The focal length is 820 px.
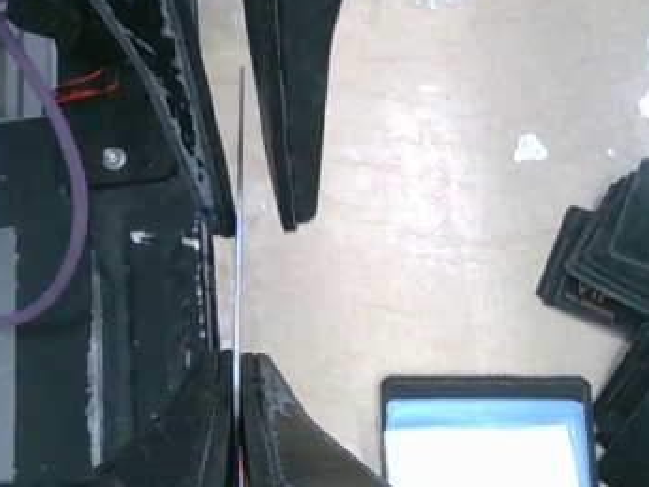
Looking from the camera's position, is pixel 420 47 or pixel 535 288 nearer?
pixel 535 288

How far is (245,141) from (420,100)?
0.336 feet

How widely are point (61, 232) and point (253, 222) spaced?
0.111 m

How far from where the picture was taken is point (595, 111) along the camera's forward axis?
0.459 m

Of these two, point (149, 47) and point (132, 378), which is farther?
point (132, 378)

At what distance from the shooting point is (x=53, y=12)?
1.271 feet

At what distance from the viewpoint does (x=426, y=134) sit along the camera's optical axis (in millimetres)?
464

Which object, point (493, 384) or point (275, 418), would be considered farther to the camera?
point (493, 384)

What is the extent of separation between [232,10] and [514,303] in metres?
0.239

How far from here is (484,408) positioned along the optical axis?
0.423 metres

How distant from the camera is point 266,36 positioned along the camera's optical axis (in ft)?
0.377

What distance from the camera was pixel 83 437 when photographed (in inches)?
17.08

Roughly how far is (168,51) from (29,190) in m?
0.387

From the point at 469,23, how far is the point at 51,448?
1.097 ft

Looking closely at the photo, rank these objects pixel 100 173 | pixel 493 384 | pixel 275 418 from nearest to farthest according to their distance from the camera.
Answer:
pixel 275 418 < pixel 493 384 < pixel 100 173

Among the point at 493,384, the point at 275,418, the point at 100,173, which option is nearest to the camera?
the point at 275,418

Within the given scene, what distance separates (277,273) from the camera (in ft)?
1.488

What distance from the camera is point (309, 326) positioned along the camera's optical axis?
446mm

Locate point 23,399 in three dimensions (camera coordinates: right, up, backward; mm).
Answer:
(-167, -87, -441)

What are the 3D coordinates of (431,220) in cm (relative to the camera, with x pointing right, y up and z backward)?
(5.7, 1.2, -45.3)

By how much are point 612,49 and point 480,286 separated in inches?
6.03

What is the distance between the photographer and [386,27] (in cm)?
48.1

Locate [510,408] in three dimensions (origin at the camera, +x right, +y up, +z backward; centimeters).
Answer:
(9.3, -8.3, -42.2)
